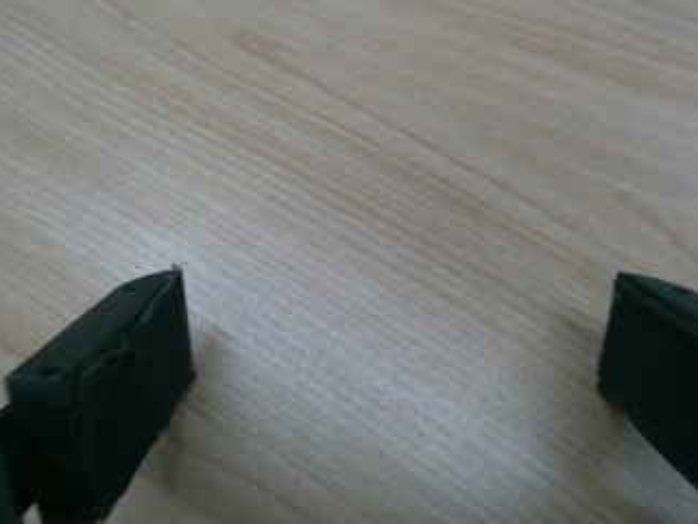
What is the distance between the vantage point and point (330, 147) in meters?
0.125

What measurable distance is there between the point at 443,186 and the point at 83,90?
10.4 cm

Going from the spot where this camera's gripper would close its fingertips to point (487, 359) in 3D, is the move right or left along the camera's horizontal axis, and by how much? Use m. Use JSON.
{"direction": "right", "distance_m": 0.020}

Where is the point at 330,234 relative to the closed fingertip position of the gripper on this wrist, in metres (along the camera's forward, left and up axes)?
(0.001, 0.014, 0.013)

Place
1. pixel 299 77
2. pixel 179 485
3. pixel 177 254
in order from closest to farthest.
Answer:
pixel 179 485 < pixel 177 254 < pixel 299 77

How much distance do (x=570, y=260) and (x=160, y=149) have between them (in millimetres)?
106

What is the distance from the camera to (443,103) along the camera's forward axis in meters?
0.131

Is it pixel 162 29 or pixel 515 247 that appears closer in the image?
pixel 515 247

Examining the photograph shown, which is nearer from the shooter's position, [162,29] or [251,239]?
[251,239]

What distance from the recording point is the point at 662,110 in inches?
5.13

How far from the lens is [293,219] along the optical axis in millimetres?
115

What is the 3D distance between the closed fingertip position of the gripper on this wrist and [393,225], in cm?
1.5

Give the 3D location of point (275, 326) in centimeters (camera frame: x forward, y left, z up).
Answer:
(10.4, 1.6, -1.4)

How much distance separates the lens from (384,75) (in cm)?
13.6

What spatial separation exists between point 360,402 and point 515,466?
0.107ft

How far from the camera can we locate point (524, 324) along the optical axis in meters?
0.104

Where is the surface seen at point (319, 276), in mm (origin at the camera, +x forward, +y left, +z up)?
(109, 7, -3)

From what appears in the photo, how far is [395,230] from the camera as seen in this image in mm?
114

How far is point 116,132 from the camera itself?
0.127 meters

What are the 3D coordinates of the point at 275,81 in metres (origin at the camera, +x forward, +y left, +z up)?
(0.135, 0.021, 0.051)

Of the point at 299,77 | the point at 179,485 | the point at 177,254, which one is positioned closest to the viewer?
the point at 179,485

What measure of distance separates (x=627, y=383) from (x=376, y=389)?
46mm

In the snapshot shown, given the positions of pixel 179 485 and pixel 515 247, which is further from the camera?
pixel 515 247

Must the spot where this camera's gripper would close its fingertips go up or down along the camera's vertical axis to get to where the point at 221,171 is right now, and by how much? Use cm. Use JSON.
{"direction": "up", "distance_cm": 3.0}

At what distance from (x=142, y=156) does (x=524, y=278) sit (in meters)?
0.100

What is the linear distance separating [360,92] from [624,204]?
2.95 inches

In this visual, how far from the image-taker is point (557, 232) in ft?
0.373
